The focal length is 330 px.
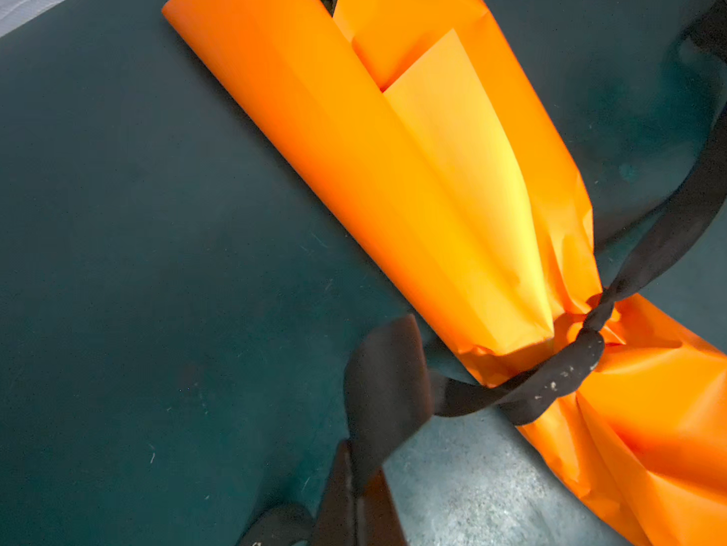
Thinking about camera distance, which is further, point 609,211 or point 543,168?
point 609,211

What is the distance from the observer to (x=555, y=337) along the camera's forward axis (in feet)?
0.615

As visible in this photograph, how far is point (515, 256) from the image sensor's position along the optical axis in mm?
185

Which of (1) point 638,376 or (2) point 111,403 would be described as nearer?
(1) point 638,376

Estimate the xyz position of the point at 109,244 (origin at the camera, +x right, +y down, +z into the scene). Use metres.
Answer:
(-0.172, -0.018, 0.221)

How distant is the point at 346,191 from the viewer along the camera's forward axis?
7.75 inches

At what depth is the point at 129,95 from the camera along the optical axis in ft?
0.795

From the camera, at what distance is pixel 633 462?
0.161 meters

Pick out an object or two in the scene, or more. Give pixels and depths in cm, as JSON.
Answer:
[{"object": "black lettered ribbon", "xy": [554, 383], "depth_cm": 17.2}, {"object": "waist knot", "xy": [591, 339], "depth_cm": 17.6}]

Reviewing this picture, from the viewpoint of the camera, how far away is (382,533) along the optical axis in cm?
6.3

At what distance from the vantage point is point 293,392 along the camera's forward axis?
0.694ft

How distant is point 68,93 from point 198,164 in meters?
0.112

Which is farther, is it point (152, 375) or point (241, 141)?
point (241, 141)

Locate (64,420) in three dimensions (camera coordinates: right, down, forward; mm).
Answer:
(-184, 85, 200)

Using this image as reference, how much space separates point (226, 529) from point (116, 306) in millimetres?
147

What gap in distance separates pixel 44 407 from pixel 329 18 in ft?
0.920

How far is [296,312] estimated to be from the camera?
0.726ft

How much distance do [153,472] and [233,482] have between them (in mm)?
49
